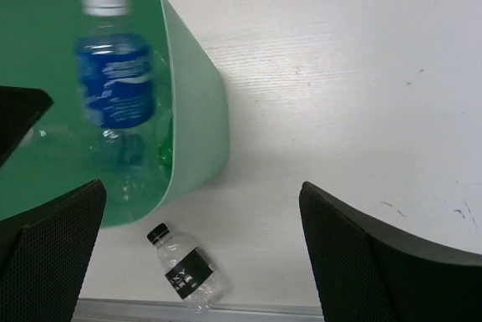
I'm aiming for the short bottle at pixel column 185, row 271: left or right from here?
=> Left, that's it.
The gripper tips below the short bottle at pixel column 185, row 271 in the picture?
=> No.
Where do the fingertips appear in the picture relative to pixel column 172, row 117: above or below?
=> The fingertips appear below pixel column 172, row 117 in the picture.
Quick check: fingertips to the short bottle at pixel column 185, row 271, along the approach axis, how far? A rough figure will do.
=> Looks like 0.07 metres.
